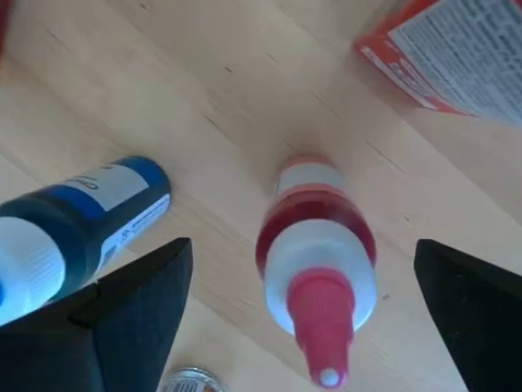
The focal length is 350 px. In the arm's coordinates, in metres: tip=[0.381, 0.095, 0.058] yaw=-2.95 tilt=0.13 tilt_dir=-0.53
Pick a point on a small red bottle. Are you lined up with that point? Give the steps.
Small red bottle: pixel (315, 251)
Going straight down, the gripper lands at: (308, 254)
Error right in the picture ≈ 0.001 m
Error up in the picture ≈ 0.013 m
Picture right, in the arm's axes = (cos(yaw), sin(yaw)) = (cos(-2.95), sin(-2.95)) = (-0.982, -0.190)
Picture up, in the arm's axes = (-sin(yaw), cos(yaw)) = (0.190, -0.982)
Move = error right × picture right + error up × picture up = 0.001 × (-0.982, -0.190) + 0.013 × (0.190, -0.982) = (0.001, -0.013) m
Goal = tip + move = (0.381, 0.095) + (0.001, -0.013) = (0.382, 0.082) m
Length of the move = √(0.001² + (-0.013)²) = 0.013 m
Lined up (within 0.02 m)? 0.013 < 0.02, so yes
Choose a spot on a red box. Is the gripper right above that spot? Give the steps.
Red box: pixel (504, 55)
Going straight down, the gripper lands at: (308, 254)
Error right in the picture ≈ 0.032 m
Error up in the picture ≈ 0.054 m
Picture right, in the arm's axes = (cos(yaw), sin(yaw)) = (cos(-2.95), sin(-2.95)) = (-0.982, -0.190)
Picture up, in the arm's axes = (-sin(yaw), cos(yaw)) = (0.190, -0.982)
Move = error right × picture right + error up × picture up = 0.032 × (-0.982, -0.190) + 0.054 × (0.190, -0.982) = (-0.021, -0.059) m
Goal = tip + move = (0.381, 0.095) + (-0.021, -0.059) = (0.360, 0.036) m
Length of the move = √((-0.021)² + (-0.059)²) = 0.063 m
Lined up (within 0.02 m)? 0.063 ≥ 0.02, so no
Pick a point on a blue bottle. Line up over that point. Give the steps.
Blue bottle: pixel (57, 236)
Going straight down, the gripper lands at: (308, 254)
Error right in the picture ≈ -0.071 m
Error up in the picture ≈ 0.008 m
Picture right, in the arm's axes = (cos(yaw), sin(yaw)) = (cos(-2.95), sin(-2.95)) = (-0.982, -0.190)
Picture up, in the arm's axes = (-sin(yaw), cos(yaw)) = (0.190, -0.982)
Move = error right × picture right + error up × picture up = -0.071 × (-0.982, -0.190) + 0.008 × (0.190, -0.982) = (0.071, 0.006) m
Goal = tip + move = (0.381, 0.095) + (0.071, 0.006) = (0.452, 0.101) m
Length of the move = √(0.071² + 0.006²) = 0.071 m
Lined up to begin with (within 0.02 m)? 0.071 ≥ 0.02, so no
